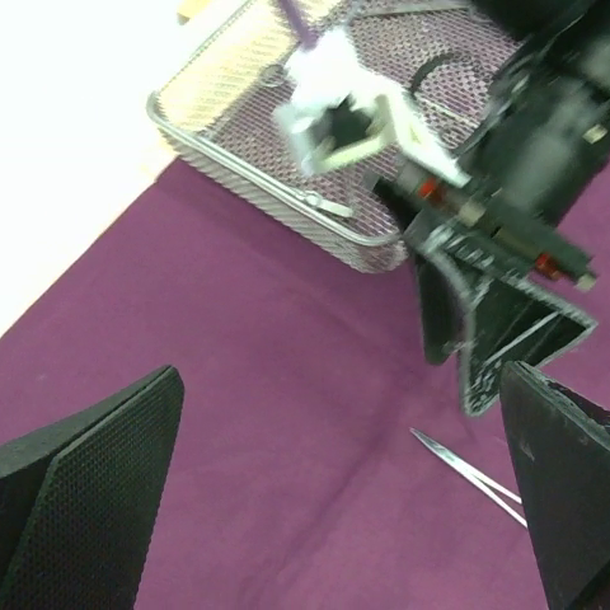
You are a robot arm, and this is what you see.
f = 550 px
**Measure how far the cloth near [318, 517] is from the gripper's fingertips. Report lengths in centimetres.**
roughly 25.4 cm

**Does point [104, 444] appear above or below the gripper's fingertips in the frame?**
below

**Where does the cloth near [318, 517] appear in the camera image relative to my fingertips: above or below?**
below

